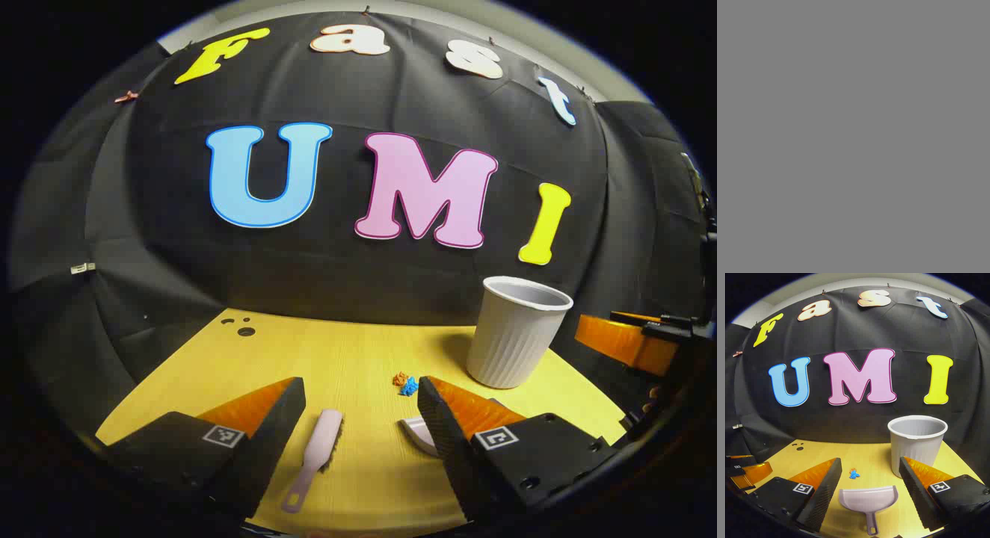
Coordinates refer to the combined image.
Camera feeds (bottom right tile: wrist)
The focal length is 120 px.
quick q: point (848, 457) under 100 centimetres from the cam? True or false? true
